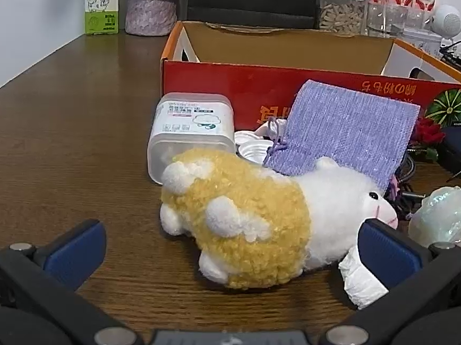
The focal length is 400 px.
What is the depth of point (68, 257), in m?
0.112
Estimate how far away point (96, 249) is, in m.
0.131
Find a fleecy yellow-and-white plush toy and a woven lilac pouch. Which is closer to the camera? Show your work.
Fleecy yellow-and-white plush toy: pixel (261, 228), depth ~ 17.7 cm
Woven lilac pouch: pixel (361, 130), depth ~ 29.7 cm
Compare the depths: 17.7 < 29.7
Closer to the camera: fleecy yellow-and-white plush toy
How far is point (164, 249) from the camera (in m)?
0.229
